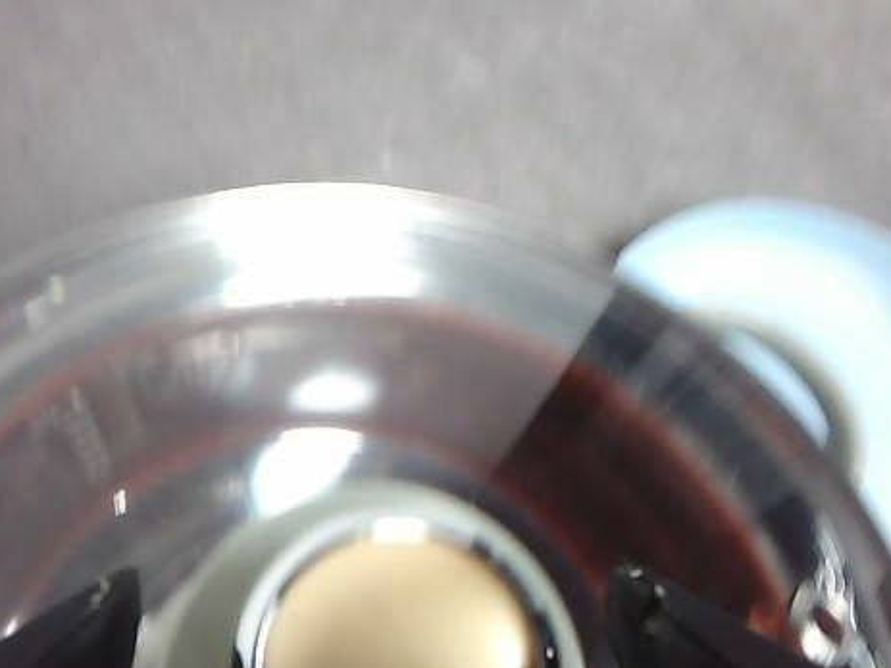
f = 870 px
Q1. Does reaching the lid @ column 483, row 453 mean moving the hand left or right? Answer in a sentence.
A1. Relative to the end effector, the lid @ column 483, row 453 falls on the right.

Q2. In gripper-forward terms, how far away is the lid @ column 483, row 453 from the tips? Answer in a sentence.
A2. To be level with the lid @ column 483, row 453, the gripper must still advance 12.7 cm.

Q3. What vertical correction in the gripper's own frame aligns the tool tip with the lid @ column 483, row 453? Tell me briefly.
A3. Shift 2.7 cm down.

